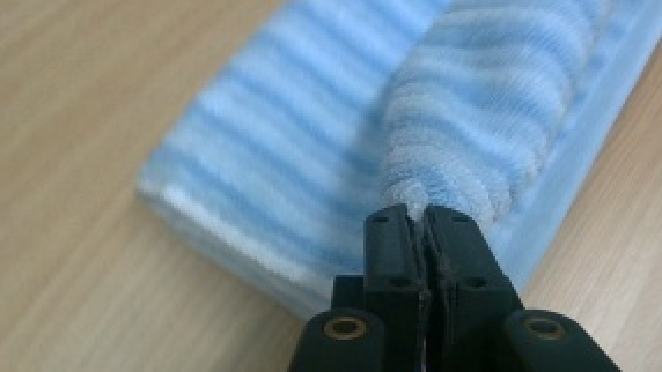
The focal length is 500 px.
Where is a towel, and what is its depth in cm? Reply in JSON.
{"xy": [427, 86], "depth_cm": 17.6}
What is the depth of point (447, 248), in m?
0.095
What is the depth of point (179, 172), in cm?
17.4
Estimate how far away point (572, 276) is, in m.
0.174
